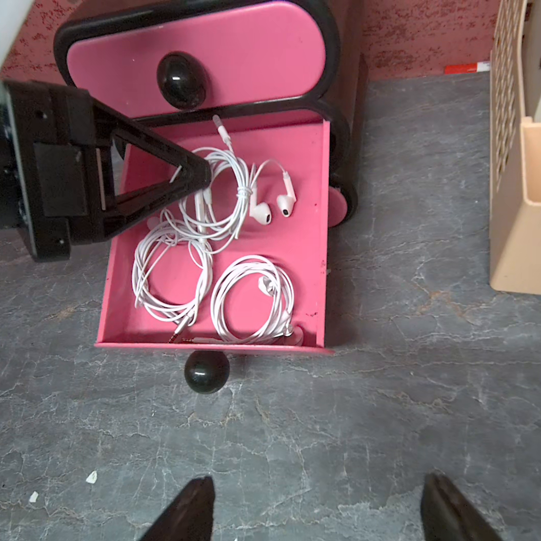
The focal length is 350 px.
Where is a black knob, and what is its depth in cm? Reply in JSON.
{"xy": [180, 73], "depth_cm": 21.0}
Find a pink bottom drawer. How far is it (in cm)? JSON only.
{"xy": [289, 240], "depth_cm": 26.8}
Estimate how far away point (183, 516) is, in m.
0.078
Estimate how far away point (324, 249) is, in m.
0.229
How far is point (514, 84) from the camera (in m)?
0.259
